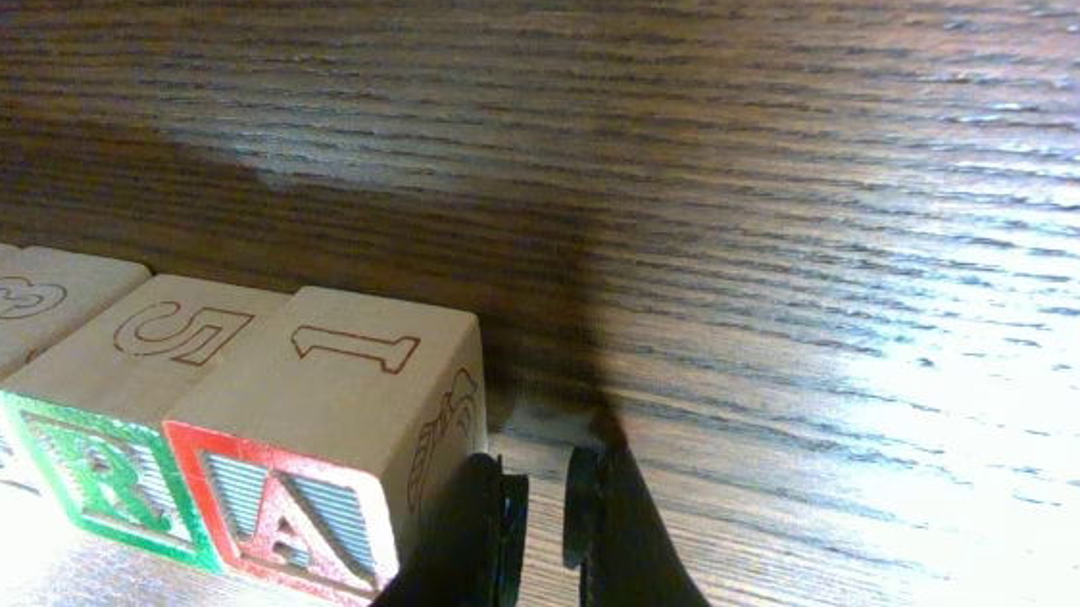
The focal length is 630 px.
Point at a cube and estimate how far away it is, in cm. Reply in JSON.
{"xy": [327, 431], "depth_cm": 7.3}
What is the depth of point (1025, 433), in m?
0.07
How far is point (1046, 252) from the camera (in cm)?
6.3
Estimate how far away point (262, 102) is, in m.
0.08
